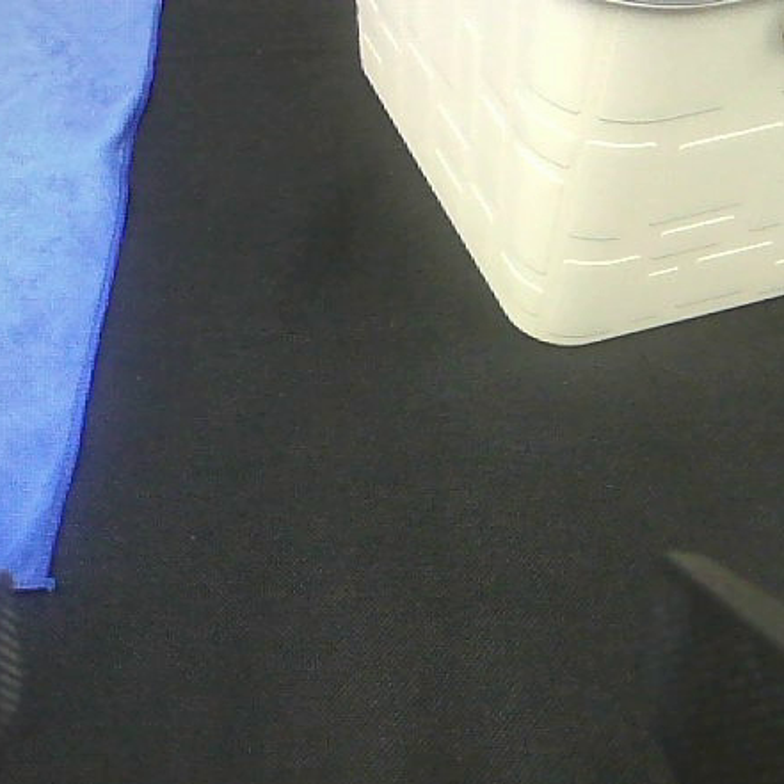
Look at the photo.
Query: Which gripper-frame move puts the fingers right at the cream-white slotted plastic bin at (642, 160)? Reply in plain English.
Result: 12.7 centimeters to the right, 3.4 centimeters up and 24.7 centimeters forward to reach the cream-white slotted plastic bin at (642, 160).
